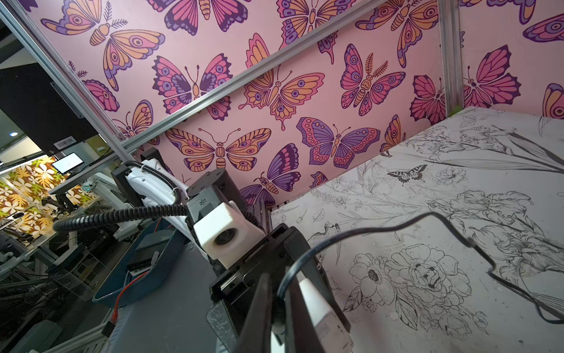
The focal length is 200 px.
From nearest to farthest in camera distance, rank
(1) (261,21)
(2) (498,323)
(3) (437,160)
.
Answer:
(2) (498,323), (3) (437,160), (1) (261,21)

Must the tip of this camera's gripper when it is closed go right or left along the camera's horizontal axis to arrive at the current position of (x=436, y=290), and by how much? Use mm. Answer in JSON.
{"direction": "right", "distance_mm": 248}

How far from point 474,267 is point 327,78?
52.7cm

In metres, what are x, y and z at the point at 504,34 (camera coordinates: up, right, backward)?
(0.310, 0.554, -0.482)

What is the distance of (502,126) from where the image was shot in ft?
1.616

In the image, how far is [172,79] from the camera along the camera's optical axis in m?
0.573

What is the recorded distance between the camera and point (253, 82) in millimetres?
593

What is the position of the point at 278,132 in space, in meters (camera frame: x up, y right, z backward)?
(0.120, 0.007, -0.658)

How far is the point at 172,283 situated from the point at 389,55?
927 millimetres

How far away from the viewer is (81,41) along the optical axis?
0.516 meters

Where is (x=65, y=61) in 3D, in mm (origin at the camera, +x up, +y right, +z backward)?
(275, -562, -527)

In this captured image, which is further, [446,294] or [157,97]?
[157,97]

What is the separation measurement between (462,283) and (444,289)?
27 millimetres

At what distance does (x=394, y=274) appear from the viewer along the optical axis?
35.0 cm

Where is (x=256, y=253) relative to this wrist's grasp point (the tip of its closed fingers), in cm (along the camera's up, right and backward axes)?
(-3.0, -2.1, -11.3)

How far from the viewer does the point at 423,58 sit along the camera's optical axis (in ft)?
2.021

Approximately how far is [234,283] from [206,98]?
50.6cm

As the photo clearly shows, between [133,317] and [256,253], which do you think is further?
[133,317]

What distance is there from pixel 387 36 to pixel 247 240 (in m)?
0.678

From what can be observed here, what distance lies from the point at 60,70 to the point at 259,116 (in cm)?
53.1

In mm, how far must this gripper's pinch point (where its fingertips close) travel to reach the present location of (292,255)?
105

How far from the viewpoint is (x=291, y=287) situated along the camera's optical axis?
0.270ft

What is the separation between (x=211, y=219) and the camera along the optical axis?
15.5 centimetres

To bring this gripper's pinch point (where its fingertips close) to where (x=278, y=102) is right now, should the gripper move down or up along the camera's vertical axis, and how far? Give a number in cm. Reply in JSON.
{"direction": "up", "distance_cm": 25.1}

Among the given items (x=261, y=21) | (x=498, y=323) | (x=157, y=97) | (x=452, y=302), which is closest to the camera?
(x=498, y=323)

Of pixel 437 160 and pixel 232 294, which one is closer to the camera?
pixel 232 294

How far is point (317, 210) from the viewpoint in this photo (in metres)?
0.575
